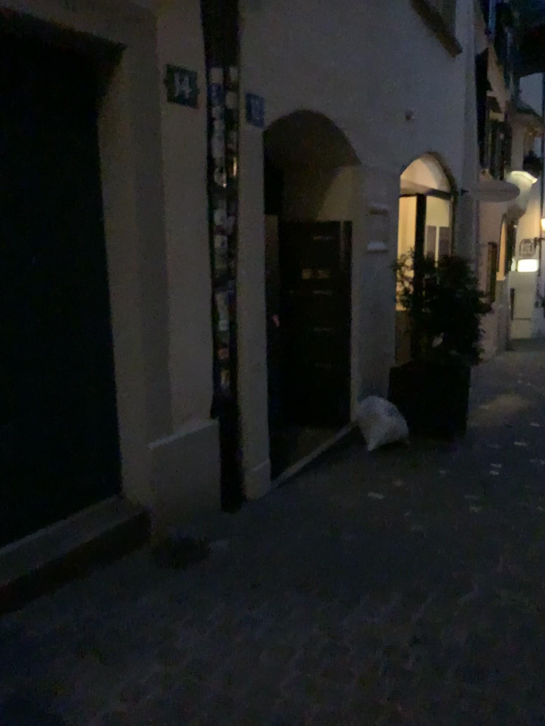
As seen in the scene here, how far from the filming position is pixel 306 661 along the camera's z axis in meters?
2.06

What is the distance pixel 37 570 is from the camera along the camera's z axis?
7.91 feet

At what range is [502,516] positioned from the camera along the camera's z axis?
3.53m

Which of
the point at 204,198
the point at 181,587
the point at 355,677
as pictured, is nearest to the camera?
the point at 355,677

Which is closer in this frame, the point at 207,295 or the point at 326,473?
the point at 207,295

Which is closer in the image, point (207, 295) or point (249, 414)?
point (207, 295)

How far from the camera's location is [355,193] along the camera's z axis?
4.84 meters

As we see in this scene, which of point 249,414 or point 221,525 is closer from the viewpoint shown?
point 221,525

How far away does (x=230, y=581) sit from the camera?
2574 millimetres

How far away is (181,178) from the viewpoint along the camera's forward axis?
112 inches

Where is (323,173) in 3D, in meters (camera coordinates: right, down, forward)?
(0.42, -1.46, 4.88)

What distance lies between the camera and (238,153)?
3.18 meters

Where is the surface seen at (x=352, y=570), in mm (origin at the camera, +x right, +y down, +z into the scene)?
(364, 971, 2740)

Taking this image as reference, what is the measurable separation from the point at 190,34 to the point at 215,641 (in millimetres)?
2576

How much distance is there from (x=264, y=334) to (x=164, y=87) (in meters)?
1.44

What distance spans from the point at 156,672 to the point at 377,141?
13.8 feet

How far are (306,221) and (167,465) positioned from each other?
2699 millimetres

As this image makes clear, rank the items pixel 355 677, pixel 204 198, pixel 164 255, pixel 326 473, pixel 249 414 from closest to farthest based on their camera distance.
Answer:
pixel 355 677 < pixel 164 255 < pixel 204 198 < pixel 249 414 < pixel 326 473

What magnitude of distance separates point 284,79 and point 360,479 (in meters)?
2.58

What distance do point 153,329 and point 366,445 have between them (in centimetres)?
264

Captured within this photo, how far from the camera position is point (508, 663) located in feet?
6.93

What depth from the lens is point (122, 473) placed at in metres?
2.92

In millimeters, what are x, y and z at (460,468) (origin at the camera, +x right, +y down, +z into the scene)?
(1392, 834, 4484)
